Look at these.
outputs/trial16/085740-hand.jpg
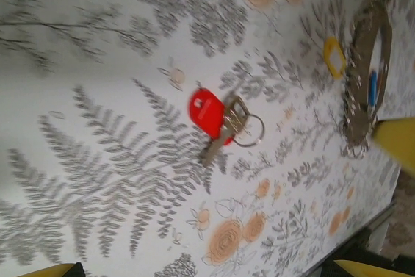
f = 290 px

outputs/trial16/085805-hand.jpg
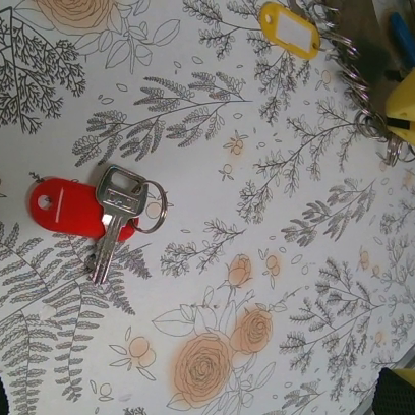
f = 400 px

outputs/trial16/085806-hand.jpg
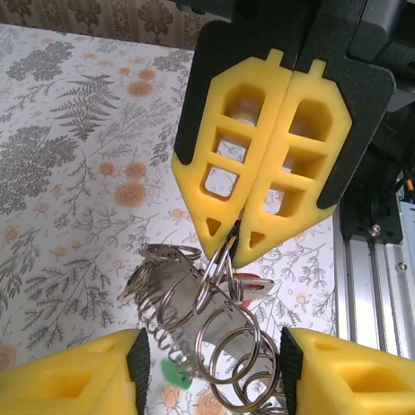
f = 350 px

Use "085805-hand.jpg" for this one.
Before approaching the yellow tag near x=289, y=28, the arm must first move 2.4 inches to the right and 3.4 inches up.
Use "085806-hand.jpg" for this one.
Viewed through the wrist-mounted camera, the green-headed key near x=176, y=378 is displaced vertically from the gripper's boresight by 7.9 inches down.
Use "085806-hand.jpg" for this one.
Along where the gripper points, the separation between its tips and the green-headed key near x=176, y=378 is 6.1 inches.
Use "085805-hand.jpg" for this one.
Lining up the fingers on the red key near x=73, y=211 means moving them 1.9 inches to the left and 0.4 inches up.
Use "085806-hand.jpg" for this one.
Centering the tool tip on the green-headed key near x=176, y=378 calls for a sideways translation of 1.3 inches to the left.
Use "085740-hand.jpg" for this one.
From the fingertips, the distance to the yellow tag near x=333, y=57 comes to 10.5 inches.
